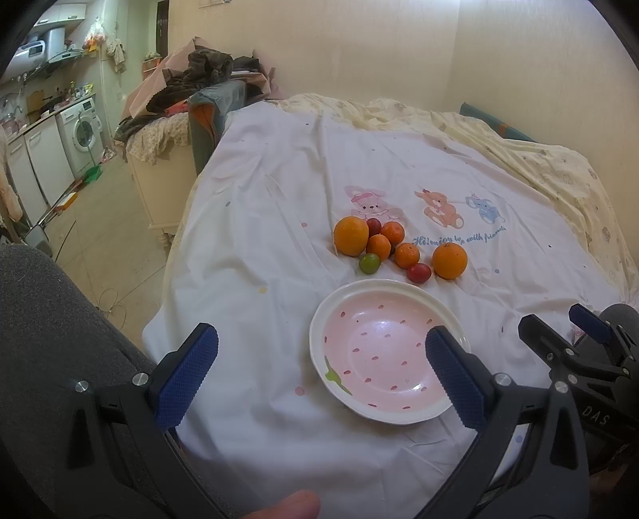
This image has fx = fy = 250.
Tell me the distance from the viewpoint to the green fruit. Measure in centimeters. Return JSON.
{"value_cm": 36.0}
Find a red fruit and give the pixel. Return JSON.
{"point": [418, 272]}
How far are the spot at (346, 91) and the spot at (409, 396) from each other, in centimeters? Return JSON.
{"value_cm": 180.9}
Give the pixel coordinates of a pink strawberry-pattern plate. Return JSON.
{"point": [399, 417]}
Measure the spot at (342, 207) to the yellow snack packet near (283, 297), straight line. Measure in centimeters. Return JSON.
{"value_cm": null}
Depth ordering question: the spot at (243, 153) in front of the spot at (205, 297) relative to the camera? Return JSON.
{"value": false}
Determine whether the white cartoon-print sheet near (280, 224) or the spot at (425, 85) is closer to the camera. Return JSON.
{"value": "white cartoon-print sheet near (280, 224)"}
